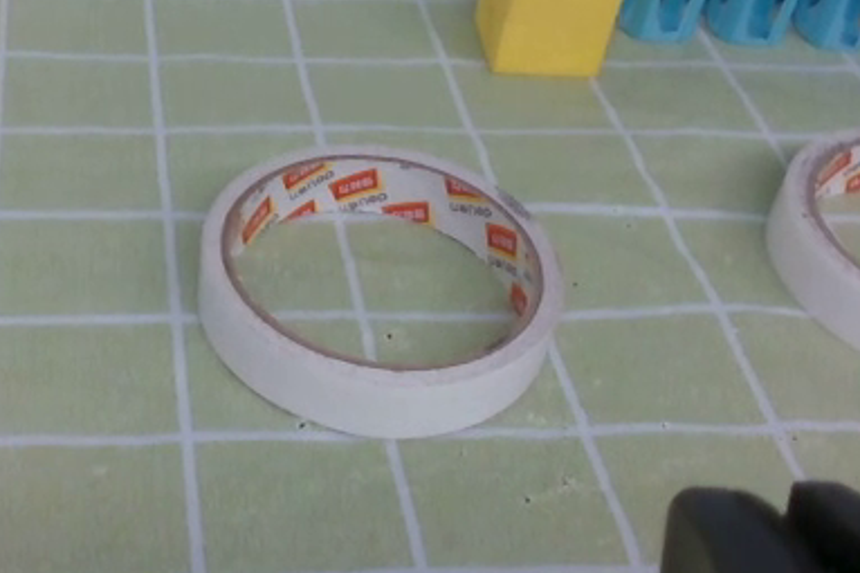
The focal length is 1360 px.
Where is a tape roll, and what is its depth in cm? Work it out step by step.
Pixel: (340, 392)
Edges: (200, 292), (562, 292)
Size in the image = 562 - 200 = 362 px
Actual size ≈ 9.9 cm
Distance = focal length × actual size / size in the image = 1360 × 9.9 / 362 = 37.2 cm
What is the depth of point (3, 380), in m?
0.353
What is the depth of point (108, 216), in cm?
41.0
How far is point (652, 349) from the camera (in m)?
0.390
